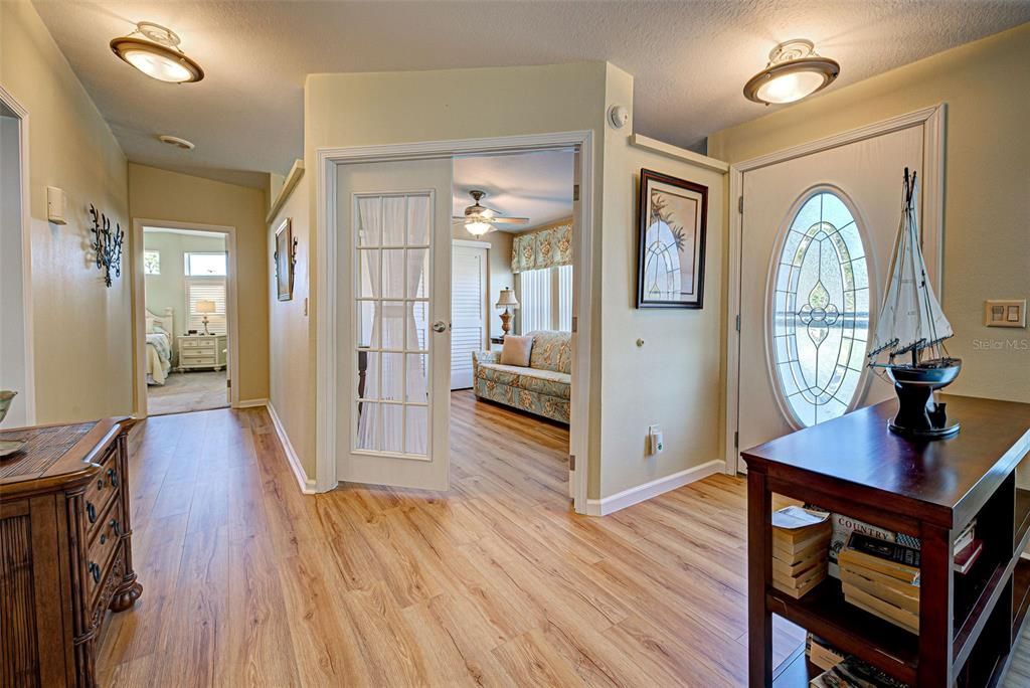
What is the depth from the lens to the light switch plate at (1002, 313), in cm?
197.7
